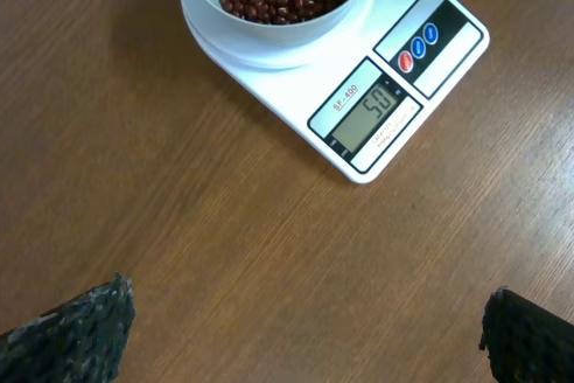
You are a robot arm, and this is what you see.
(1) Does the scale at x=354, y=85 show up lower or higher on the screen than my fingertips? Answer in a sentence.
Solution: The scale at x=354, y=85 is higher in the image.
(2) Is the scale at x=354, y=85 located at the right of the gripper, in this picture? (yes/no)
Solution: yes
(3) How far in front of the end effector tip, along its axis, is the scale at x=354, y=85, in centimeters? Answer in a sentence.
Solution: Looking down the gripper's axis, the fingertips are behind the scale at x=354, y=85 by 20.3 cm.
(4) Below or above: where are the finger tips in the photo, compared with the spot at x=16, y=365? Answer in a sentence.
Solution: The finger tips appear above the spot at x=16, y=365 in the photo.
